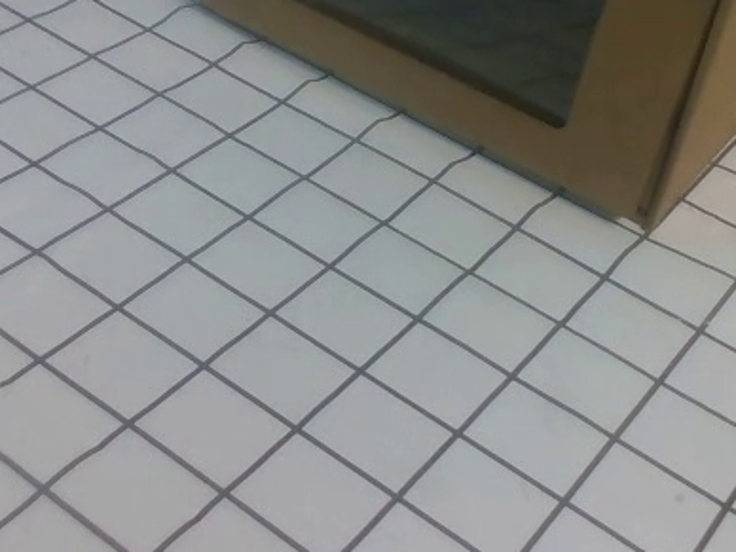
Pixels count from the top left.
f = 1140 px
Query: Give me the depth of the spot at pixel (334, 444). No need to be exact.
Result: 44 cm
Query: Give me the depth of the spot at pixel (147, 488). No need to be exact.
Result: 42 cm
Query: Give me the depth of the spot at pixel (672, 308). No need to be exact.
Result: 51 cm
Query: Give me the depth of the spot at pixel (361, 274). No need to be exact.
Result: 51 cm
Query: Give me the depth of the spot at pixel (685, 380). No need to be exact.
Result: 48 cm
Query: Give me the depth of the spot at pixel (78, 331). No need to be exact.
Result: 47 cm
